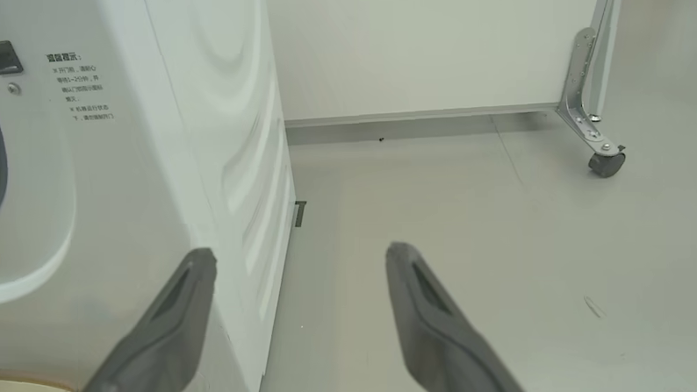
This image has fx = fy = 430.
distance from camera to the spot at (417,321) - 9.3 cm.
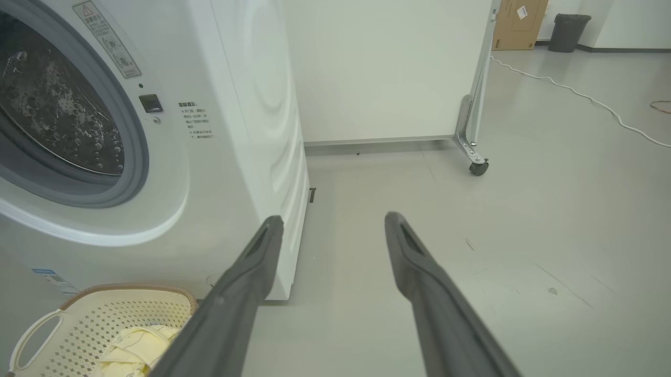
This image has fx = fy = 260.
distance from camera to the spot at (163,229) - 43.1 cm.
